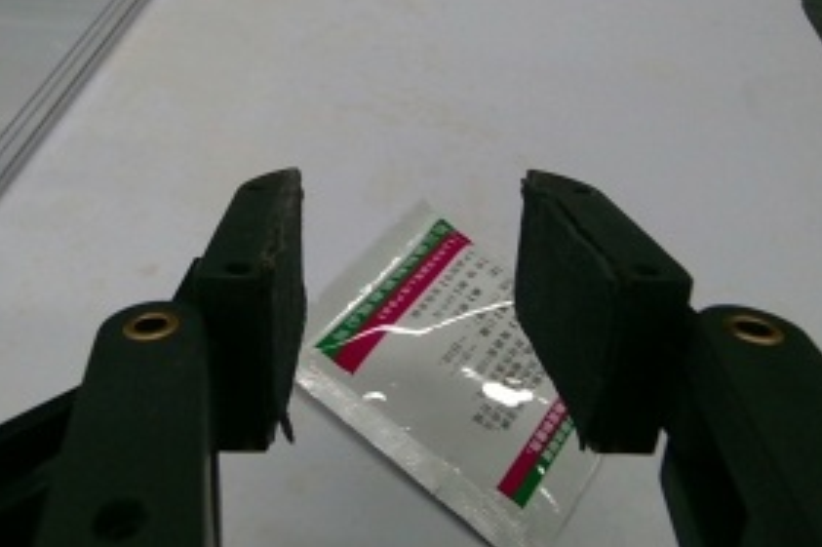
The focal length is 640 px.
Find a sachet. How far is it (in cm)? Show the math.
Location: (443, 364)
Edge pixels: (341, 276), (590, 480)
Size in the image = sqrt((590 - 341)**2 + (480 - 276)**2) = 322 px
Physical size ~ 8.6 cm
Depth = focal length * physical size / size in the image = 640 * 8.6 / 322 = 17.1 cm
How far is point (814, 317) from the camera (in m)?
0.183
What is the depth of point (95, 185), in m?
0.221
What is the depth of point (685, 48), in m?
0.275
